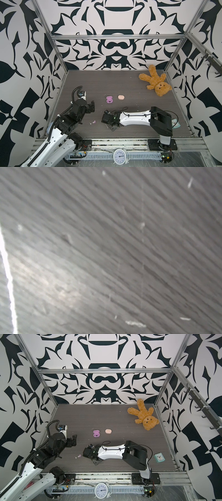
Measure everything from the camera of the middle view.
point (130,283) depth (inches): 3.3
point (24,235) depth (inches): 3.3
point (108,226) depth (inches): 3.2
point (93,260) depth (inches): 3.3
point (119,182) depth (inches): 3.2
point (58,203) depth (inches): 3.3
